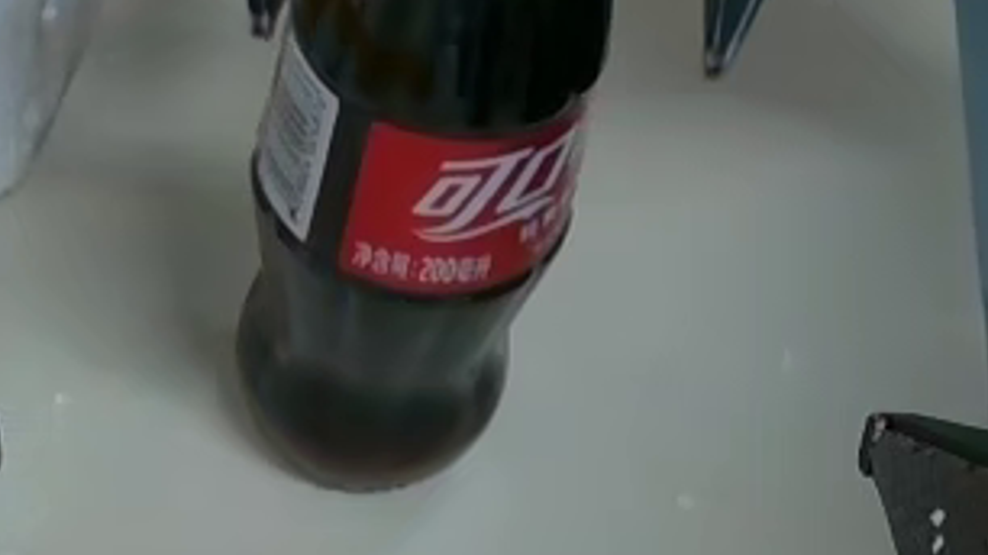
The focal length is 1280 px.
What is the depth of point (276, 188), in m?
0.20
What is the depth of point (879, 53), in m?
0.34
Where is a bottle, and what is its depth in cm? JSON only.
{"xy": [450, 11], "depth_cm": 16.6}
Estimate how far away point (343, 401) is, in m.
0.23
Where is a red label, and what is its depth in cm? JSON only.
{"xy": [456, 214], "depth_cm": 18.7}
